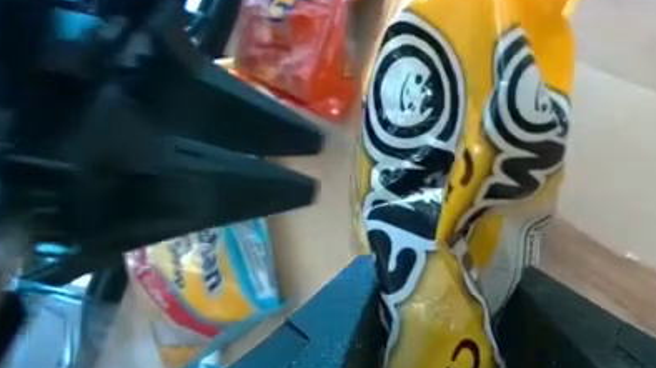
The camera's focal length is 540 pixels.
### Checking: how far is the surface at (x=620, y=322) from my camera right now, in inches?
approximately 2.8 inches

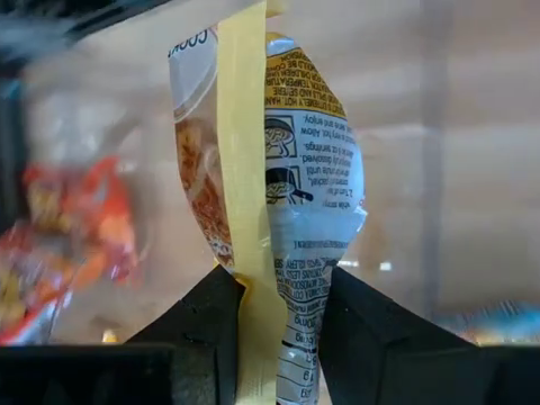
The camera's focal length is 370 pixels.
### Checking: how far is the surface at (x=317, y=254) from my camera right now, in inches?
approximately 3.0 inches

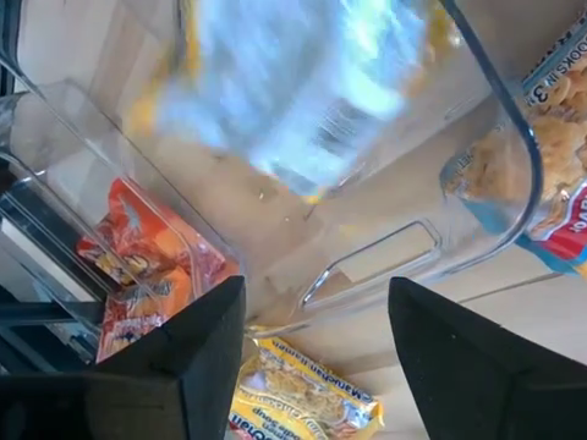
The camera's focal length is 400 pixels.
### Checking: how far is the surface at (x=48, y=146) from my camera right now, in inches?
approximately 15.6 inches

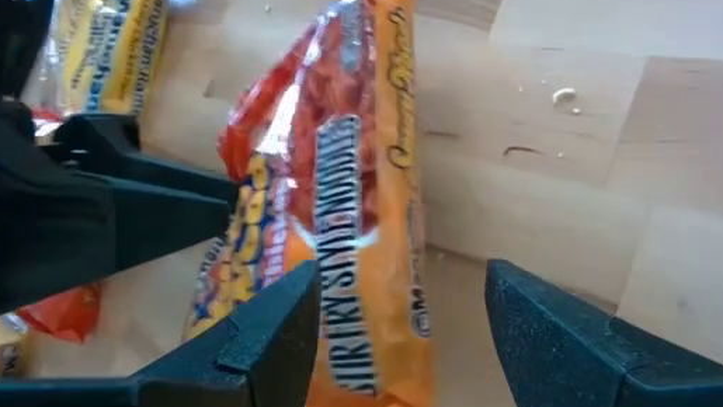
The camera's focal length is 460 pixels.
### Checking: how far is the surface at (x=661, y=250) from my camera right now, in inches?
approximately 4.9 inches

